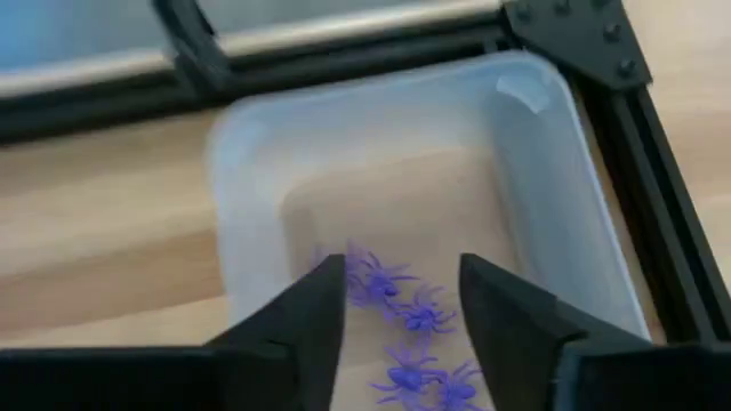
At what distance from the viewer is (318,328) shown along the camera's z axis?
7.1cm

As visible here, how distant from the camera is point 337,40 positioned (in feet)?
0.63

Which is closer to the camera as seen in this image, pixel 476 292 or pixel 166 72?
pixel 476 292

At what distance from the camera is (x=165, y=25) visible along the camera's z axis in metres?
0.17

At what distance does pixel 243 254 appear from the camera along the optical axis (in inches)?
7.19

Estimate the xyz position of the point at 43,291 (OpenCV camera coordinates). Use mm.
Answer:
(-161, 42, 179)

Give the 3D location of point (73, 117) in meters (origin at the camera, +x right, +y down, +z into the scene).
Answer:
(-0.154, -0.045, 0.189)

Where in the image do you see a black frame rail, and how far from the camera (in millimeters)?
(342, 50), 193 millimeters

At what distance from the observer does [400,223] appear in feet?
0.61

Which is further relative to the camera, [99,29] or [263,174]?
[99,29]

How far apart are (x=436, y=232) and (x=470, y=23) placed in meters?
0.11

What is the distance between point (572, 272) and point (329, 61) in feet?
0.50

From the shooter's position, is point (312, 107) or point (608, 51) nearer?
point (312, 107)

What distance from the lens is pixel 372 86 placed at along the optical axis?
0.450 ft

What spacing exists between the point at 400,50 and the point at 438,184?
0.07 metres

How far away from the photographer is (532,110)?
155mm

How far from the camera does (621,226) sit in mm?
185

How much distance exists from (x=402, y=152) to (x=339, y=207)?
4.3 centimetres
